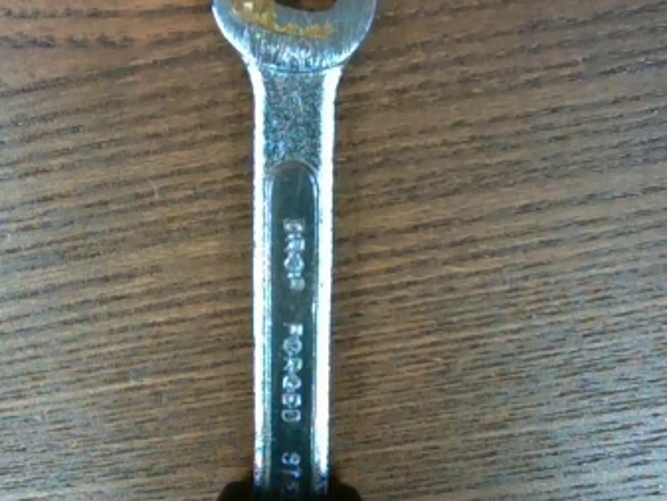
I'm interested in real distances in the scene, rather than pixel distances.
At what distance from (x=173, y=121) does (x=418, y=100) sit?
33 millimetres

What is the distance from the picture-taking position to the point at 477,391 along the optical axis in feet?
0.308

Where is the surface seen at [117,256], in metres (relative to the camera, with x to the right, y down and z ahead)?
(-0.030, 0.001, 0.087)

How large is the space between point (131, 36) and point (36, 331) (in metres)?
0.043

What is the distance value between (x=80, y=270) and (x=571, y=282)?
2.70 inches

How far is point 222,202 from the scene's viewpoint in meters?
0.087

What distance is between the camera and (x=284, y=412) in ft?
0.291

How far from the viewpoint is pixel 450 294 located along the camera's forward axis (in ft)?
0.299

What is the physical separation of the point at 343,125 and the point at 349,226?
0.53 inches

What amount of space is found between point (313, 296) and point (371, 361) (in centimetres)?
1.4

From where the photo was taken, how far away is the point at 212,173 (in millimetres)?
86

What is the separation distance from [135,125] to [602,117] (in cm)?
6.2

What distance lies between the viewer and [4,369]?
8.9 cm

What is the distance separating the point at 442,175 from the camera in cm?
8.8

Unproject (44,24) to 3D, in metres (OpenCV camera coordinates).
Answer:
(-0.037, -0.029, 0.082)

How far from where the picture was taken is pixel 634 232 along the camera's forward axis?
91 millimetres

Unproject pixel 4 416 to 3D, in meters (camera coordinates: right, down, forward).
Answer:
(-0.049, 0.025, 0.091)

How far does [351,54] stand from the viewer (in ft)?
0.273
